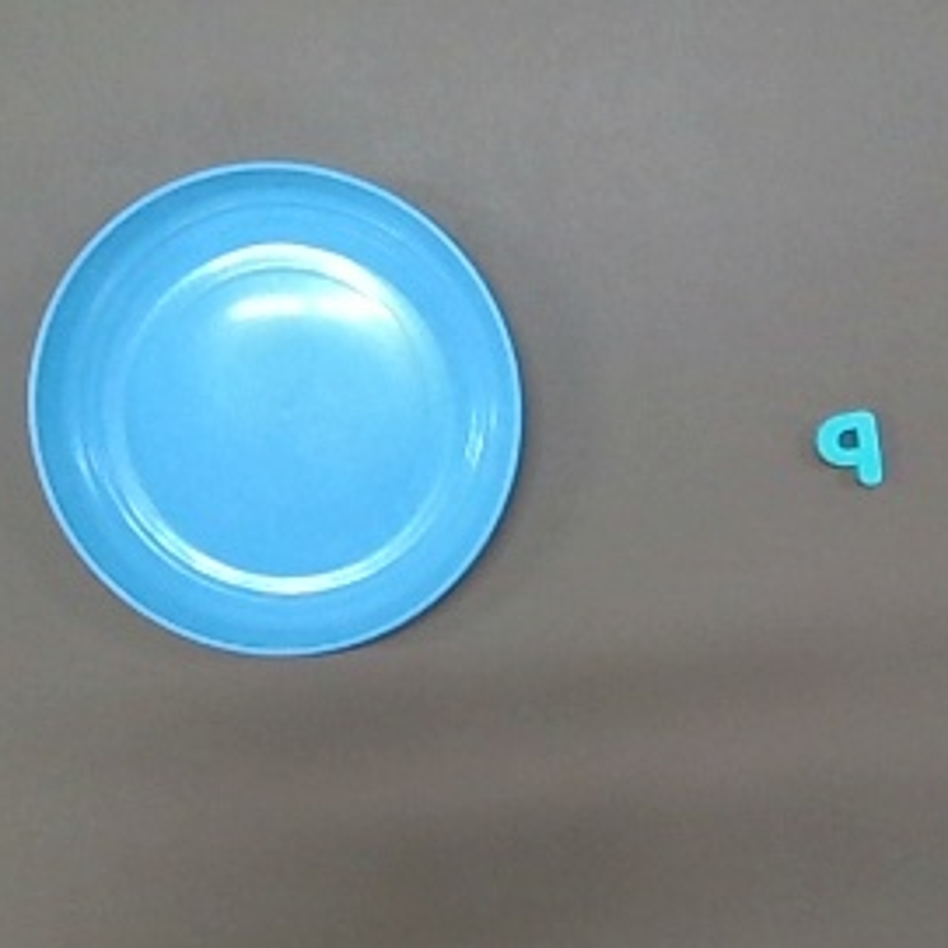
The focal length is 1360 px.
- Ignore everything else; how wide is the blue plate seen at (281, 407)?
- roughly 19.9 cm
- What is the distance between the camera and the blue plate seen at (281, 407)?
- I'd say 55.8 cm.
